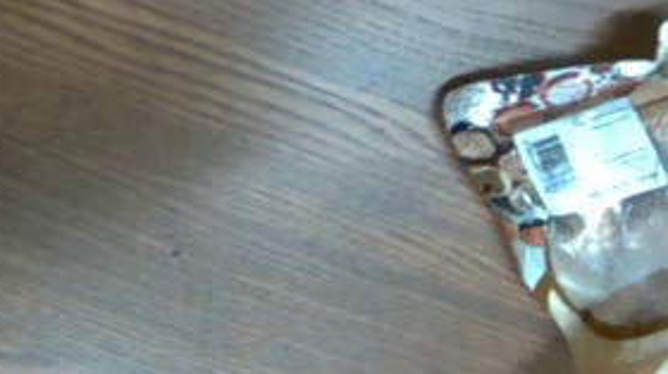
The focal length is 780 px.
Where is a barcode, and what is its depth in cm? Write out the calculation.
Position in the image: (552, 160)
Endpoints: (542, 138), (562, 192)
Size in pixels = sqrt((562 - 542)**2 + (192 - 138)**2) = 58 px
Actual size ~ 2.4 cm
Distance = focal length * actual size / size in pixels = 780 * 2.4 / 58 = 32.3 cm
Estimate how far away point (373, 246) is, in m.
0.358
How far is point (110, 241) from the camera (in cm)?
34.7
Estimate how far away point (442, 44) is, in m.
0.350
